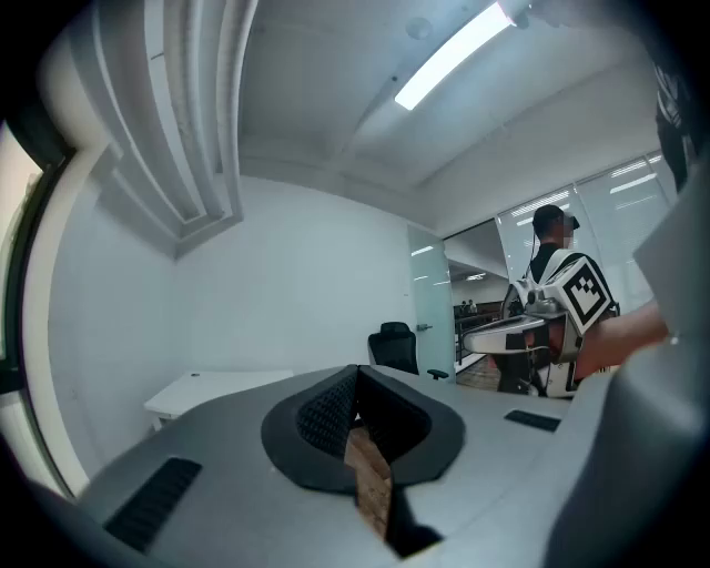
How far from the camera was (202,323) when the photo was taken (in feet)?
3.210

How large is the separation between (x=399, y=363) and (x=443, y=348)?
40.37 inches

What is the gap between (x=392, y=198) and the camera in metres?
2.448

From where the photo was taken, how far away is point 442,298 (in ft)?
7.743

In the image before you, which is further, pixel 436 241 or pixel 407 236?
pixel 436 241

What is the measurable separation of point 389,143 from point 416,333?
2.597 metres

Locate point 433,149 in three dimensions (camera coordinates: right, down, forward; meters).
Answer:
(1.123, -1.970, 1.923)

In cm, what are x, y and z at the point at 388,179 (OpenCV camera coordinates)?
(53.0, -170.8, 243.9)

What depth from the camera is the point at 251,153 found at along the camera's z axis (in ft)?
4.654

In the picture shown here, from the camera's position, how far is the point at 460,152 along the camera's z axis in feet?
6.317

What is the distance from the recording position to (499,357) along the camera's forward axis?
179mm

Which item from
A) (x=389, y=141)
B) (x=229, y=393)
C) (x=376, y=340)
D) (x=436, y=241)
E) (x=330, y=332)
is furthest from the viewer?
(x=436, y=241)

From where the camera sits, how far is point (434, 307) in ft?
7.350

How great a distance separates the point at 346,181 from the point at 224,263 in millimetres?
1786

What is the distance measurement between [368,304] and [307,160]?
1.912m

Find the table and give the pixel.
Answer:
[212, 389]

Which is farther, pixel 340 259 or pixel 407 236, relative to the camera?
pixel 407 236

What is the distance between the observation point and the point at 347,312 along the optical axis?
1.587 meters
